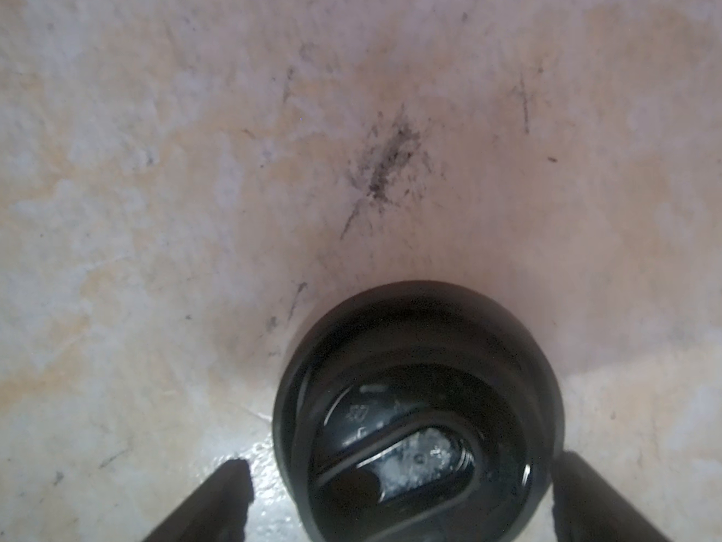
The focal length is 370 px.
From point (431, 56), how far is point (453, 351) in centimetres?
7.3

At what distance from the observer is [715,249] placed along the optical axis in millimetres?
99

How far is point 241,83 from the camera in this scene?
0.340 feet

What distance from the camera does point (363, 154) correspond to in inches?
4.09

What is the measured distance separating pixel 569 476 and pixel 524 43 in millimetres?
101

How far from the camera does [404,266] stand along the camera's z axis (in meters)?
0.109

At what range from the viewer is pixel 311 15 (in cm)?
9.9

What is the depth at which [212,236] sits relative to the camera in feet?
0.371

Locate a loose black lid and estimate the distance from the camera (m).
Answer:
[416, 423], 0.097 m

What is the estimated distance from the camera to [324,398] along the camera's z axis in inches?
3.82

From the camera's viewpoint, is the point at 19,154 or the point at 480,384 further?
the point at 19,154

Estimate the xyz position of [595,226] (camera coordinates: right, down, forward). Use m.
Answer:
(0.069, -0.012, 0.101)

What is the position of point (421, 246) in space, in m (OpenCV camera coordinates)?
(0.018, -0.007, 0.107)

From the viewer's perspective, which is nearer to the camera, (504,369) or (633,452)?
(504,369)

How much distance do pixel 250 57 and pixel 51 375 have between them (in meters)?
0.112

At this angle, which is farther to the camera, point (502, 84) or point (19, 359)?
point (19, 359)

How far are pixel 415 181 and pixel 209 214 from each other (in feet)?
0.198

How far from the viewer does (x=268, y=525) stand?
0.434 ft
